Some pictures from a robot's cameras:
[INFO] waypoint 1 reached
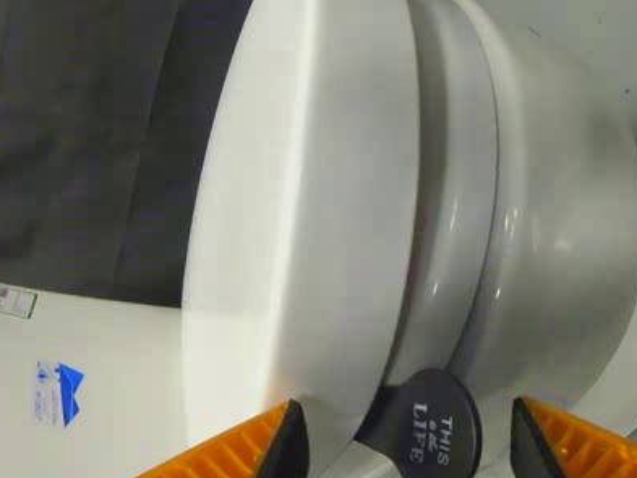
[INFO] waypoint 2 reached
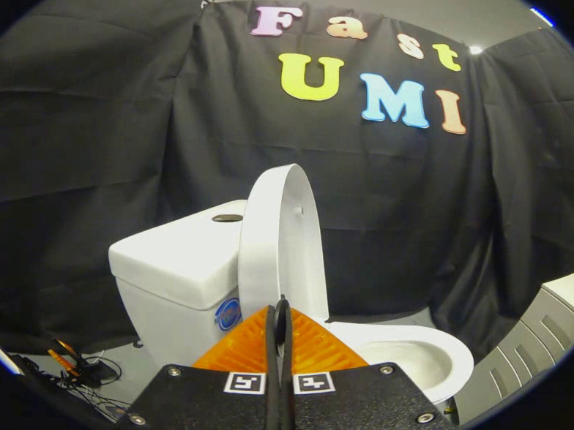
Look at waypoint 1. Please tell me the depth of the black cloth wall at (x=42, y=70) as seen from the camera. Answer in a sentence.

That's 91.9 centimetres.

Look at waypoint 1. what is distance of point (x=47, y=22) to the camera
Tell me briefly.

86.7 centimetres from the camera.

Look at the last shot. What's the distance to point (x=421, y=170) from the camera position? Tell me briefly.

104.9 centimetres.

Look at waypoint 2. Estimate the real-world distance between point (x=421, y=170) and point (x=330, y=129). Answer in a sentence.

I get 51.2 centimetres.

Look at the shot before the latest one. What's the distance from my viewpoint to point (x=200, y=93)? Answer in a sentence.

It's about 99.0 centimetres away.

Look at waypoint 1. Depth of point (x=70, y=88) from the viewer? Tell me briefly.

94.9 centimetres, roughly.

